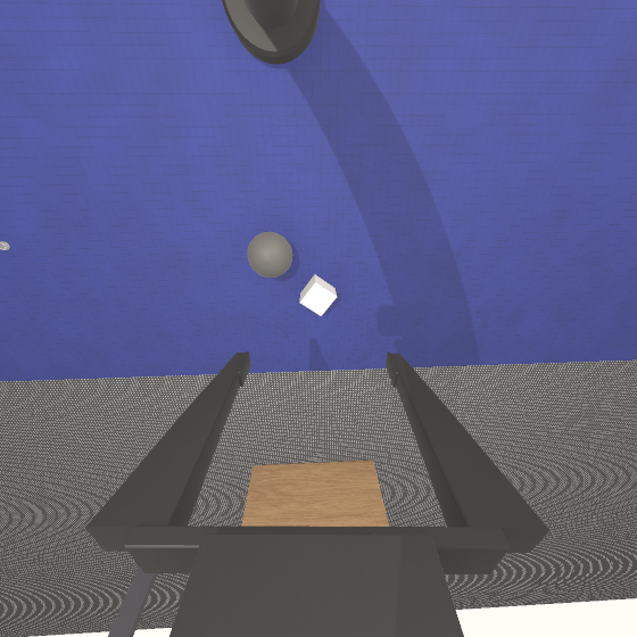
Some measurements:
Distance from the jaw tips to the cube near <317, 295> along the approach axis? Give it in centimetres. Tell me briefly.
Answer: About 16.8 cm, forward only.
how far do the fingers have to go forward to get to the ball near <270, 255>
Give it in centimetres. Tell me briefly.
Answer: Estimated 14.6 cm.
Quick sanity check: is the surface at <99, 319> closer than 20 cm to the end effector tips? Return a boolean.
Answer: false
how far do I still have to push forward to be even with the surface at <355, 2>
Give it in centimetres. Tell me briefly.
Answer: About 20.6 cm along the axis.
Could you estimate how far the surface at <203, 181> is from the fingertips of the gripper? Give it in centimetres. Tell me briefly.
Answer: Roughly 26.9 cm.
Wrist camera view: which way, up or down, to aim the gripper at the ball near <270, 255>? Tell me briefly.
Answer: Up in the wrist-cam view.
